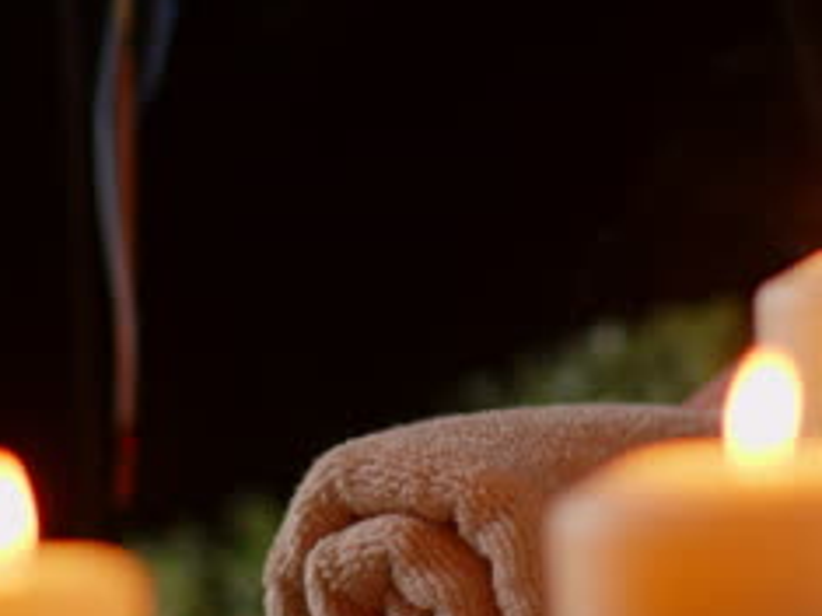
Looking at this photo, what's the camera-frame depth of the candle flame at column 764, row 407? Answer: The depth is 27.4 inches.
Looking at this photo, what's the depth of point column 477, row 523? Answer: The depth is 39.3 inches.
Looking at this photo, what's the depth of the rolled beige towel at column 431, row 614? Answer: The depth is 40.0 inches.
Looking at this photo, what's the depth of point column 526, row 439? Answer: The depth is 40.6 inches.
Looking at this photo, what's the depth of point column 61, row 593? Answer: The depth is 23.2 inches.
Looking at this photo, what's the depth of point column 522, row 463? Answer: The depth is 39.9 inches.
